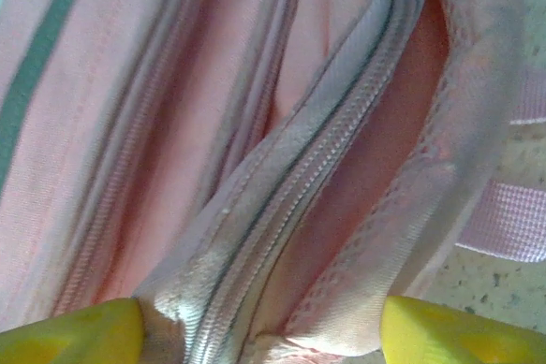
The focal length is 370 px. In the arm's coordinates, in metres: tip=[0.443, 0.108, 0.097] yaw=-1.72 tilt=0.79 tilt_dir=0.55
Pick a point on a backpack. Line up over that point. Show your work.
Backpack: pixel (311, 171)
Spot straight below the gripper: (258, 315)
Error right in the image: about 0.016 m
Error up in the image: about 0.036 m
Image right, in the arm's axes = (cos(yaw), sin(yaw)) = (cos(-1.72), sin(-1.72)) = (-0.149, -0.989)
Image up, in the arm's axes = (-sin(yaw), cos(yaw)) = (0.989, -0.149)
Move = error right * image right + error up * image up = 0.016 * (-0.149, -0.989) + 0.036 * (0.989, -0.149) = (0.033, -0.021) m
New position = tip + move = (0.443, 0.108) + (0.033, -0.021) = (0.476, 0.087) m
Length of the move = sqrt(0.033^2 + (-0.021)^2) = 0.039 m
Lined up before the move (within 0.02 m)? 0.039 >= 0.02, so no
